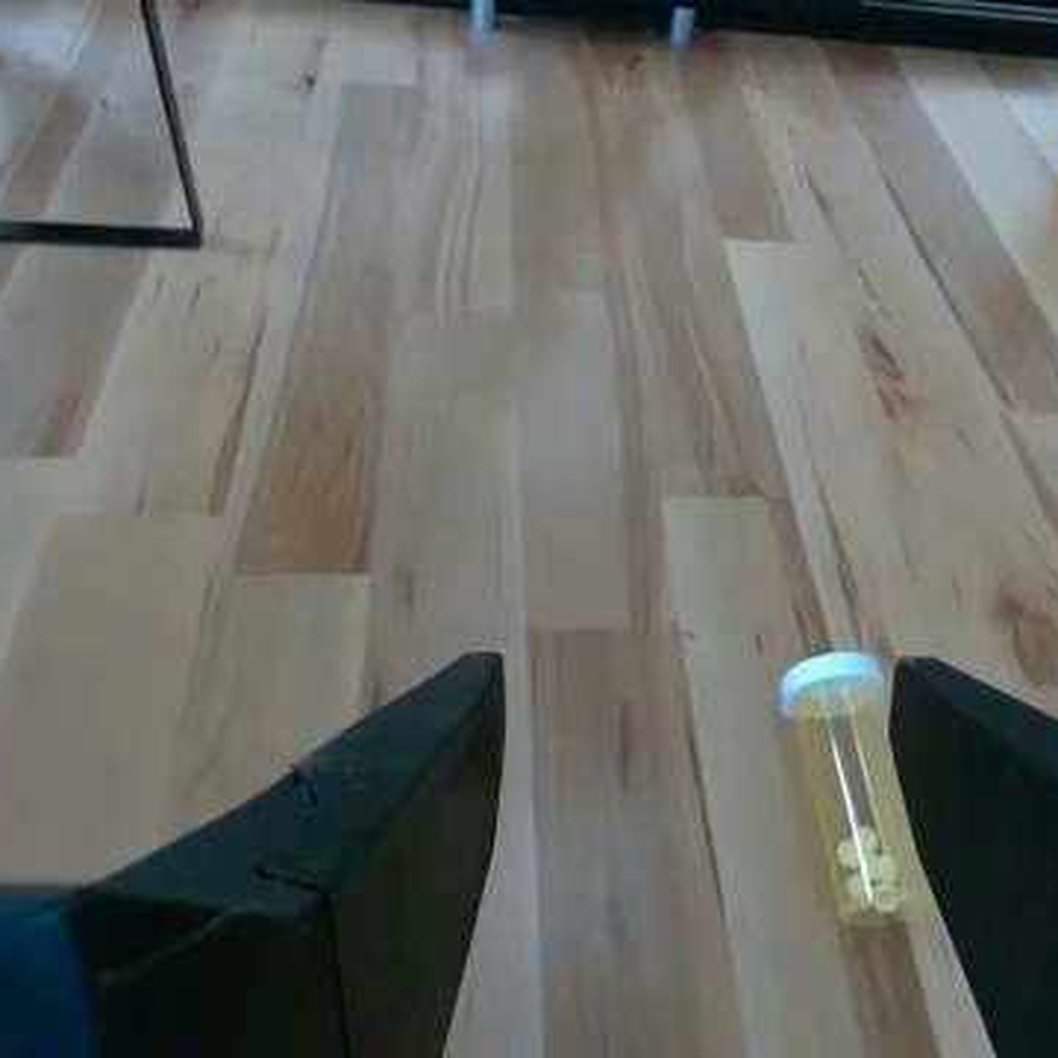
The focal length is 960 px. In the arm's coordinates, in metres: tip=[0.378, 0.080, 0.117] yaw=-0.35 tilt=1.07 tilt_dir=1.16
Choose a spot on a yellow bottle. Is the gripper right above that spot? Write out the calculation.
Yellow bottle: at (847, 786)
Spot straight below the gripper: (618, 1013)
Error right in the picture ≈ 0.059 m
Error up in the picture ≈ 0.057 m
Picture right, in the arm's axes = (cos(yaw), sin(yaw)) = (cos(-0.35), sin(-0.35)) = (0.939, -0.343)
Picture up, in the arm's axes = (-sin(yaw), cos(yaw)) = (0.343, 0.939)
Move = error right × picture right + error up × picture up = 0.059 × (0.939, -0.343) + 0.057 × (0.343, 0.939) = (0.075, 0.033) m
Target = tip + move = (0.378, 0.080) + (0.075, 0.033) = (0.453, 0.113) m
Length of the move = √(0.075² + 0.033²) = 0.082 m
Lined up (within 0.02 m)? 0.082 ≥ 0.02, so no
